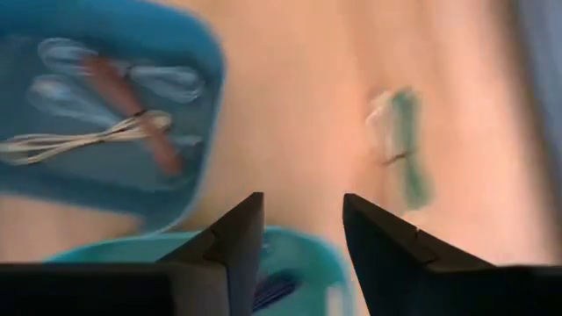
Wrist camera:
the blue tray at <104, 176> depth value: 33.0 cm
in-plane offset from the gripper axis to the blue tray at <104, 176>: left 21.6 cm / down 8.2 cm
